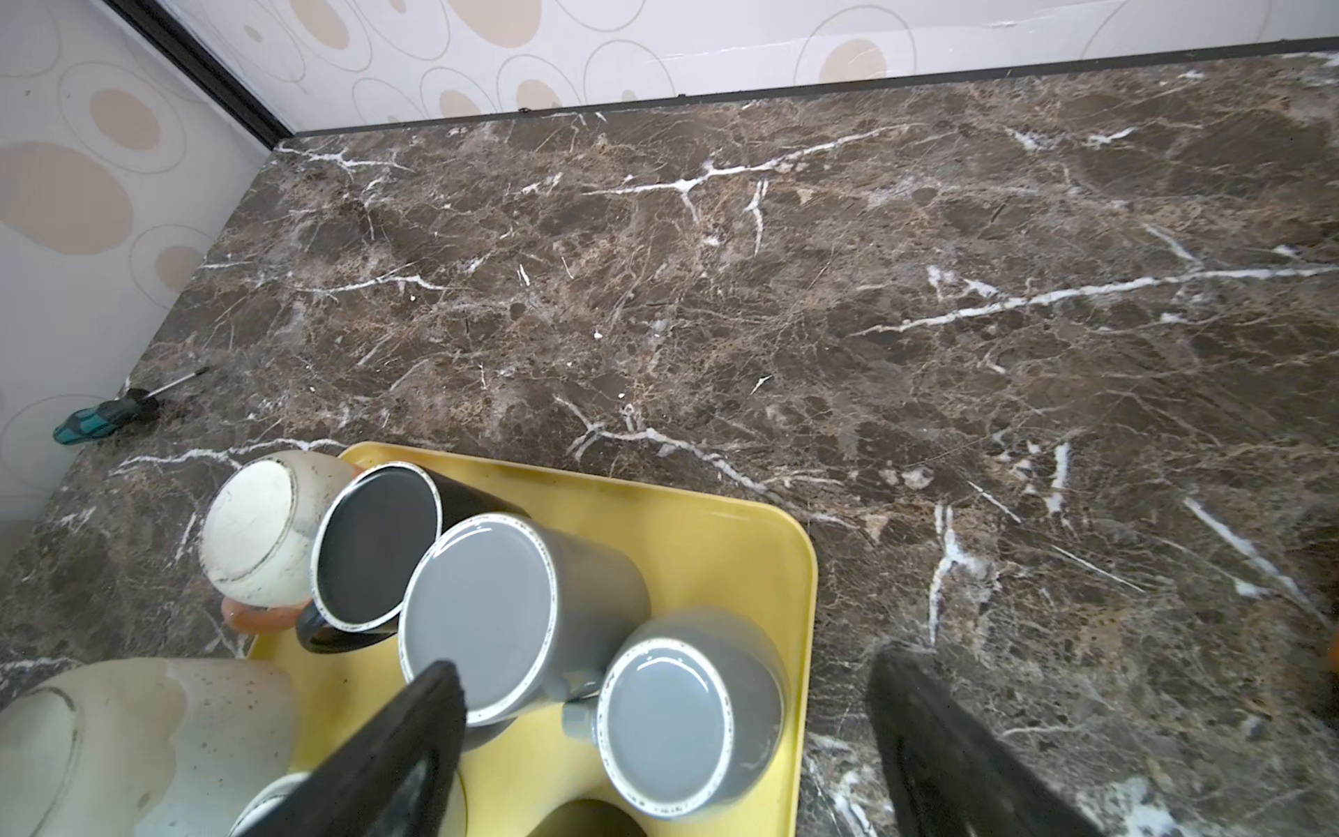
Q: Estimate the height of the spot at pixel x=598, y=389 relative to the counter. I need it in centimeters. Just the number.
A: 0.0
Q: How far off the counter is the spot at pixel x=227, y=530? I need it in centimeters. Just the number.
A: 9.5
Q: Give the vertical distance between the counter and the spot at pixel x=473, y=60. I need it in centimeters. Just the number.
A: 3.5
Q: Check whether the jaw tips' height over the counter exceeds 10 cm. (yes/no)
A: Yes
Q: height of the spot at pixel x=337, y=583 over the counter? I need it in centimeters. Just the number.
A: 9.7
